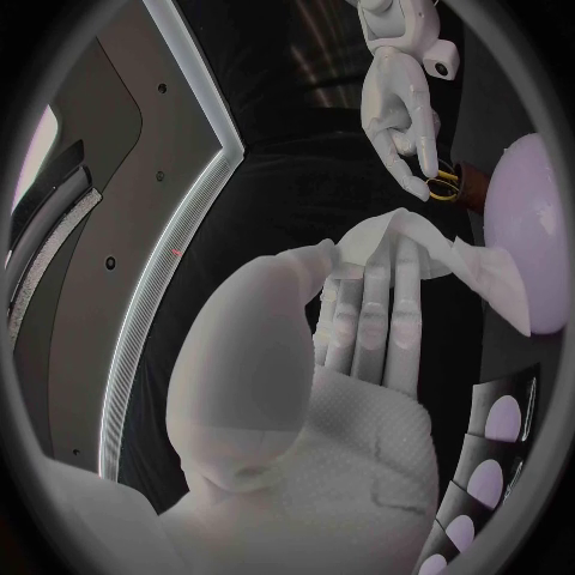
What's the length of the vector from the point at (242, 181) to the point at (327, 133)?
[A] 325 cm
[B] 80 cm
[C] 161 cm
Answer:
[B]
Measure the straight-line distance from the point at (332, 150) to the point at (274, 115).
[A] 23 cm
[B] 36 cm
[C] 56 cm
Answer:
[C]
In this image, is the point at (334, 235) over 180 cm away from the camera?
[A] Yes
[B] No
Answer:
[B]
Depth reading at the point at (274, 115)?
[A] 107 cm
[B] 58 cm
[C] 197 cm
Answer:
[A]
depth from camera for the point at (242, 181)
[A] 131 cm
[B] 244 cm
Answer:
[A]
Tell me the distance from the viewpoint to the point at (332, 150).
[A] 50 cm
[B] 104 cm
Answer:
[B]
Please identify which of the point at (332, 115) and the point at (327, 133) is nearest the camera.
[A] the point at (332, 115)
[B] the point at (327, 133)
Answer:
[A]
